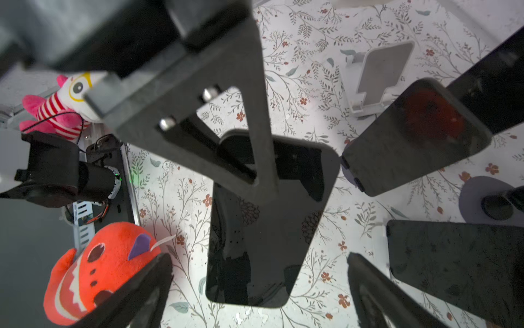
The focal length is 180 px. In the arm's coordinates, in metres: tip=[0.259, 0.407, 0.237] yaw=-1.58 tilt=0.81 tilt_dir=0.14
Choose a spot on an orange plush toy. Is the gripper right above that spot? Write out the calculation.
Orange plush toy: at (84, 280)
Going straight down, the gripper lands at: (279, 237)
Offset right in the picture ≈ -0.239 m
Offset up in the picture ≈ -0.042 m
Picture right, in the arm's axes = (cos(yaw), sin(yaw)) = (cos(-1.58), sin(-1.58)) = (-0.009, -1.000)
Picture up, in the arm's axes = (-sin(yaw), cos(yaw)) = (1.000, -0.009)
Move = offset right × picture right + offset up × picture up = -0.239 × (-0.009, -1.000) + (-0.042) × (1.000, -0.009) = (-0.040, 0.239) m
Goal = tip + move = (0.259, 0.407) + (-0.040, 0.239) = (0.219, 0.646) m
Length of the move = √((-0.040)² + 0.239²) = 0.242 m
Lined up (within 0.02 m)? 0.242 ≥ 0.02, so no
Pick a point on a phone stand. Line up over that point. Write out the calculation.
Phone stand: at (377, 66)
Going straight down, the gripper lands at: (279, 237)
Offset right in the picture ≈ 0.154 m
Offset up in the picture ≈ 0.219 m
Picture right, in the arm's axes = (cos(yaw), sin(yaw)) = (cos(-1.58), sin(-1.58)) = (-0.009, -1.000)
Picture up, in the arm's axes = (-sin(yaw), cos(yaw)) = (1.000, -0.009)
Move = offset right × picture right + offset up × picture up = 0.154 × (-0.009, -1.000) + 0.219 × (1.000, -0.009) = (0.218, -0.156) m
Goal = tip + move = (0.259, 0.407) + (0.218, -0.156) = (0.477, 0.251) m
Length of the move = √(0.218² + (-0.156)²) = 0.268 m
Lined up before moving (within 0.02 m)? 0.268 ≥ 0.02, so no
